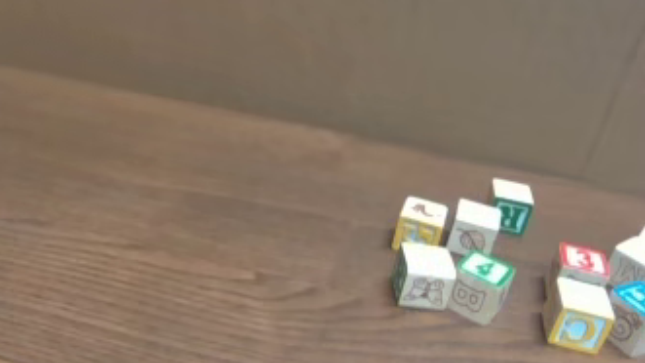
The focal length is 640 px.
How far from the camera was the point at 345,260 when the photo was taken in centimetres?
44.0

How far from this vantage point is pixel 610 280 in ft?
1.500

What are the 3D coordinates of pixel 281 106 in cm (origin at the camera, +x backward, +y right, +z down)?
(-66.4, -4.4, -7.8)

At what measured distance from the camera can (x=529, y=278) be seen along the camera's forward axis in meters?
0.460

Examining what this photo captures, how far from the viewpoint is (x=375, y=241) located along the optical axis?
0.468m

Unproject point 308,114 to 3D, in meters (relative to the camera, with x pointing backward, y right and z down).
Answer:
(-0.662, -0.016, -0.069)

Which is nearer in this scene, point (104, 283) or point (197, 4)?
point (104, 283)

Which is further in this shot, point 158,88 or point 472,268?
point 158,88

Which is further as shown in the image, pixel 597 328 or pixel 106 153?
pixel 106 153

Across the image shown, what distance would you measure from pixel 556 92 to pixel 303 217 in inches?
10.97

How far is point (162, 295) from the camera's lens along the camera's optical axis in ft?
1.220

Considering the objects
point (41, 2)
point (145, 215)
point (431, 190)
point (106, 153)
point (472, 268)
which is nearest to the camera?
point (472, 268)

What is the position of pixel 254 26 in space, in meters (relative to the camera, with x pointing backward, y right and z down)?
(-0.634, -0.069, -0.154)

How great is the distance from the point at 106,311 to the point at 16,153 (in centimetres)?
21.3

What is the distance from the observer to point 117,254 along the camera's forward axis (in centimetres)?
39.9

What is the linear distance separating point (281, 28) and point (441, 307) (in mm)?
342

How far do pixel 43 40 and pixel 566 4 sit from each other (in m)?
0.542

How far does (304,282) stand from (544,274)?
0.588ft

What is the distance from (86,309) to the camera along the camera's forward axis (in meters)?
0.350

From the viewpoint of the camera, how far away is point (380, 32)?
609 millimetres

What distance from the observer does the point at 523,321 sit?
1.358 ft

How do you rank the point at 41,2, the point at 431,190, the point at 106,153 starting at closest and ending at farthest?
1. the point at 106,153
2. the point at 431,190
3. the point at 41,2

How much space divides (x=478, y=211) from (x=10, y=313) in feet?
1.041
